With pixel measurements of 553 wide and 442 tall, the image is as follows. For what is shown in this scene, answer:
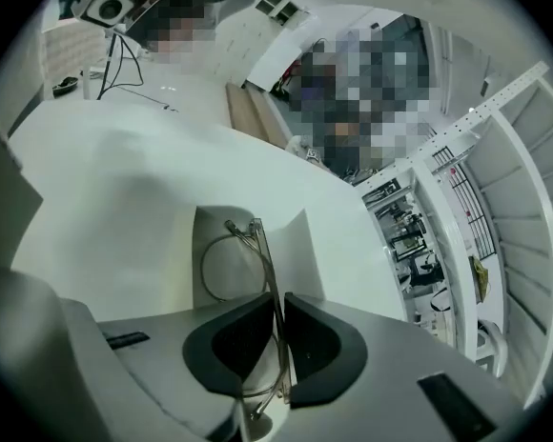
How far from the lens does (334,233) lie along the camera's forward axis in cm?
24.5

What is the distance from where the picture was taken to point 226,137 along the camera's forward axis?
0.582 feet

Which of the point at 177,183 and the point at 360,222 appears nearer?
the point at 177,183

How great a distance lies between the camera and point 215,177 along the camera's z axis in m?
0.143

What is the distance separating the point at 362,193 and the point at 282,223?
1.620 feet

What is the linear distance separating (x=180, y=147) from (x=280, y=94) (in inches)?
134.93

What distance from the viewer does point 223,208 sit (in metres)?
0.135

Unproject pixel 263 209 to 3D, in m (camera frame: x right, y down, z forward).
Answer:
(-0.015, -0.014, 0.166)

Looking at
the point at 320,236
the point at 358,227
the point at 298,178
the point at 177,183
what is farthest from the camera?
the point at 358,227

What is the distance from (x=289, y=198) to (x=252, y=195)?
0.205 ft

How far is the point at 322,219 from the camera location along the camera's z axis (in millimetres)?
239

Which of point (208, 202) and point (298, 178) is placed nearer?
point (208, 202)

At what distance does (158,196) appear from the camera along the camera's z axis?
9.9 cm

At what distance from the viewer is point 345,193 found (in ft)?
1.263

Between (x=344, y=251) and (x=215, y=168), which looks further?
(x=344, y=251)

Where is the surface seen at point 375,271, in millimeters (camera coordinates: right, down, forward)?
(247, 127, 306)

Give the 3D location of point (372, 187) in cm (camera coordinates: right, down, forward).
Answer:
(37.5, -13.3, 49.0)

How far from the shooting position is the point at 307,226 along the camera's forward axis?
0.203 metres

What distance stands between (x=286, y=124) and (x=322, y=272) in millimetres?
2291

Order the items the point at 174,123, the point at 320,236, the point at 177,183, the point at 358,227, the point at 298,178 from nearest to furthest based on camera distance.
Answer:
the point at 177,183
the point at 174,123
the point at 320,236
the point at 298,178
the point at 358,227

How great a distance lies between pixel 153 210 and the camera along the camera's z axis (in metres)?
0.093
